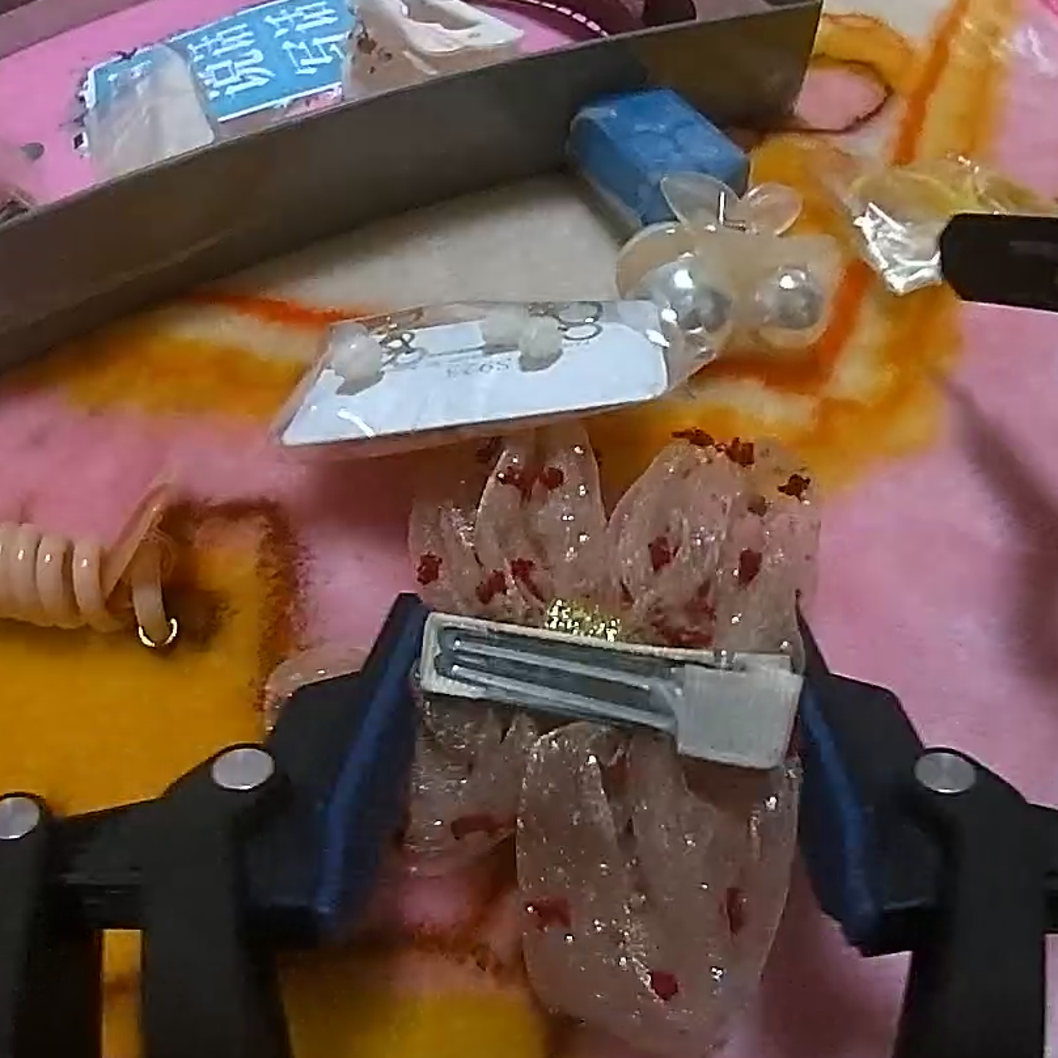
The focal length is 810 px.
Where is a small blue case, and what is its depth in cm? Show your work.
Location: (657, 144)
Edges: (582, 181), (714, 127)
Size in pixels = sqrt((714 - 582)^2 + (181 - 127)^2) = 143 px
Actual size: about 3.6 cm
Depth = focal length * actual size / size in pixels = 810 * 3.6 / 143 = 20.4 cm
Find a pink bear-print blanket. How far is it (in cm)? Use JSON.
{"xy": [1049, 533], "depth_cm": 15.0}
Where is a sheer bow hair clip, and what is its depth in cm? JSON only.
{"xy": [630, 557], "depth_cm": 10.5}
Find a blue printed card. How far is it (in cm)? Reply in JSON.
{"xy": [252, 68], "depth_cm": 24.1}
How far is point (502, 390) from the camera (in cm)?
12.8
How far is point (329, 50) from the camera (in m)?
0.25
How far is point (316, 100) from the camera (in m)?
0.23
